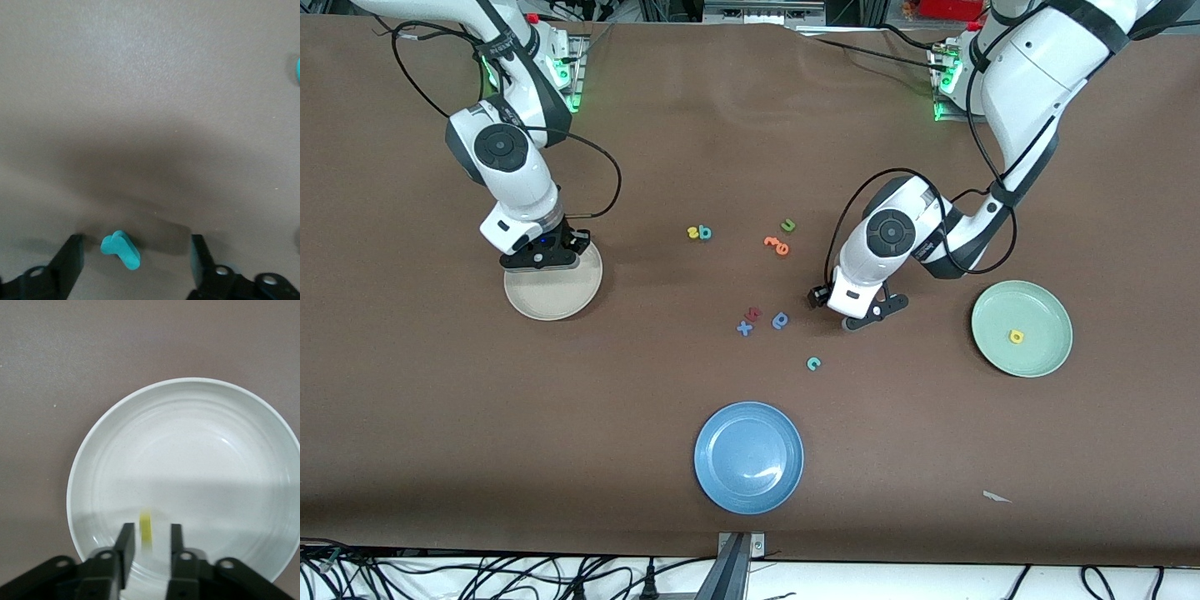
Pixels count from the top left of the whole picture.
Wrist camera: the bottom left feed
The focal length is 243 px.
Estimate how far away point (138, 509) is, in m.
0.212
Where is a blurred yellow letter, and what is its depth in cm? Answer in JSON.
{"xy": [147, 527], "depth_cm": 21.2}
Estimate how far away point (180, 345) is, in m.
0.208
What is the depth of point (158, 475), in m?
0.212
